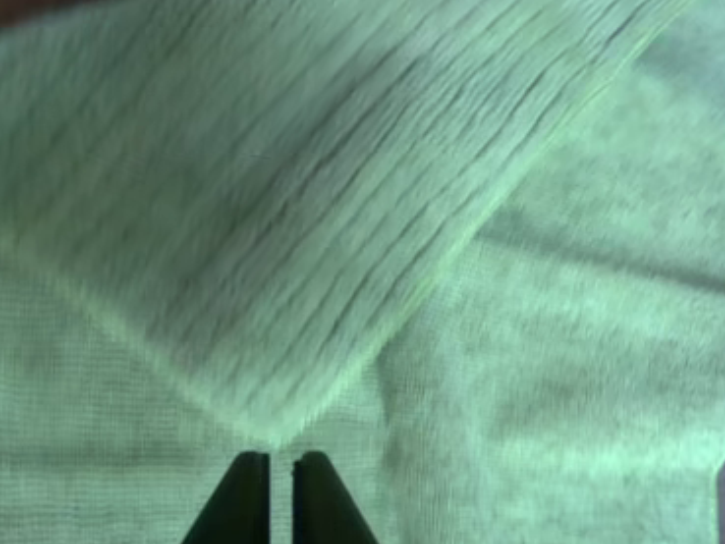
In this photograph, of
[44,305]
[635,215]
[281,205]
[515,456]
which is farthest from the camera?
[635,215]

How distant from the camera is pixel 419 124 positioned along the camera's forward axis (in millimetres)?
191

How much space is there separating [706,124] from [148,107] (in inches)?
7.47

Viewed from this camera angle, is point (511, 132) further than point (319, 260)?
Yes

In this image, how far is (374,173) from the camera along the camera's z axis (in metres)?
0.185

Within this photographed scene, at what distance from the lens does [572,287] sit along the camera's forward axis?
211 mm

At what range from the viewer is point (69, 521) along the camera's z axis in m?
0.148

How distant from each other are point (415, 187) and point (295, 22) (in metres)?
0.058

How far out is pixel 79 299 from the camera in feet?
0.505

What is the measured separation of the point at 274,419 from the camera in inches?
6.72

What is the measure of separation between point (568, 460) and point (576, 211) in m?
0.078

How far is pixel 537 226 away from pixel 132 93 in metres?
0.127

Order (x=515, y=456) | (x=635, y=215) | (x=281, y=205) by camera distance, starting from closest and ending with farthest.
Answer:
(x=281, y=205)
(x=515, y=456)
(x=635, y=215)

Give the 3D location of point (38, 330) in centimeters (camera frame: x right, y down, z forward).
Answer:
(-8.0, 1.5, 14.9)

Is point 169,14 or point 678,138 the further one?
point 678,138

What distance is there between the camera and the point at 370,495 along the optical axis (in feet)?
0.597

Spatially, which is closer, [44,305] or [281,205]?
[44,305]

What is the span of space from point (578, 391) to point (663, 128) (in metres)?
0.094

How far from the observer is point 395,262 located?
0.187 metres

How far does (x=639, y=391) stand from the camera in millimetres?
221

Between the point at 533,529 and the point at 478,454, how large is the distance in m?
0.031

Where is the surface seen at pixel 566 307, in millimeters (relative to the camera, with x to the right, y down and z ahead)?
(63, 11, 210)

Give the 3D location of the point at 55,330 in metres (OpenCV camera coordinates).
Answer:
(-0.076, 0.015, 0.151)
